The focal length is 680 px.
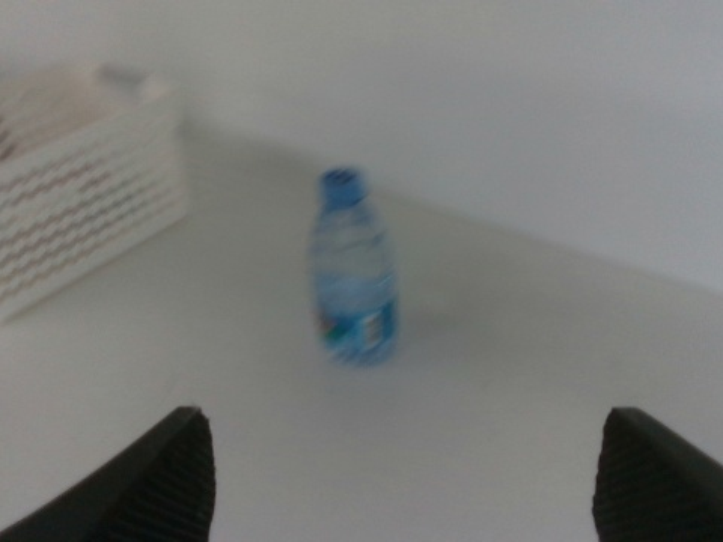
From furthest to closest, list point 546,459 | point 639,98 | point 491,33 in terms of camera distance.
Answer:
point 491,33, point 639,98, point 546,459

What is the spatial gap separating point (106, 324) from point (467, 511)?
13.78 inches

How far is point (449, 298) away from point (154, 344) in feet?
0.849

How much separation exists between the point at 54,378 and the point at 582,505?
0.405 meters

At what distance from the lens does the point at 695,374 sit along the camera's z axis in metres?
0.519

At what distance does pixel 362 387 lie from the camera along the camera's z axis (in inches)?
20.62

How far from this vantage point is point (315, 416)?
1.646 feet

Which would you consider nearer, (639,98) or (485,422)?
(485,422)

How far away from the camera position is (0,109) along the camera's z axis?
0.710m

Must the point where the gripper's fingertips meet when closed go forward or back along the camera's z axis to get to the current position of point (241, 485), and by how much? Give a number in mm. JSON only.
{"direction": "forward", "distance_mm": 335}

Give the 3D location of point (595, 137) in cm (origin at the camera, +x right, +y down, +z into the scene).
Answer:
(20.1, -11.4, 58.5)

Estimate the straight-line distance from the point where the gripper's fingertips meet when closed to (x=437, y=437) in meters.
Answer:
0.374

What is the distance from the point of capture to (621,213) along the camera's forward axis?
611 millimetres

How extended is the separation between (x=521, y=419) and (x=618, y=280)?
0.203 metres

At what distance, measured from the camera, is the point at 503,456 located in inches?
18.24

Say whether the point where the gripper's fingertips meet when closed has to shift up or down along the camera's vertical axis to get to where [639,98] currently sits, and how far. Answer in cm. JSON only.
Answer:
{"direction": "up", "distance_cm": 17.0}

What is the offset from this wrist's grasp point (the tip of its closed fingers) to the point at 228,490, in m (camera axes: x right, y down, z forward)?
(-0.096, 0.112, 0.332)

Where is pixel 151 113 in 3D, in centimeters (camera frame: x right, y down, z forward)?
(-20.1, -15.1, 65.6)

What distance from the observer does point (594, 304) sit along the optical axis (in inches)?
23.36

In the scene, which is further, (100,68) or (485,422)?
(100,68)

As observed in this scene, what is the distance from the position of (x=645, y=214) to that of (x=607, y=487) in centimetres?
53.4

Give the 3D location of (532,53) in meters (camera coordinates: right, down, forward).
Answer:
(0.144, -0.183, 0.576)

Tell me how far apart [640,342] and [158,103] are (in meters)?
0.487

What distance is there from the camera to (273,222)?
733 millimetres

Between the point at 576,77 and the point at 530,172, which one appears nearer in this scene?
the point at 576,77

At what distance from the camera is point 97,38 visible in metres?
0.923

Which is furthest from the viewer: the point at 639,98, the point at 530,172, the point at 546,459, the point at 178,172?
the point at 178,172
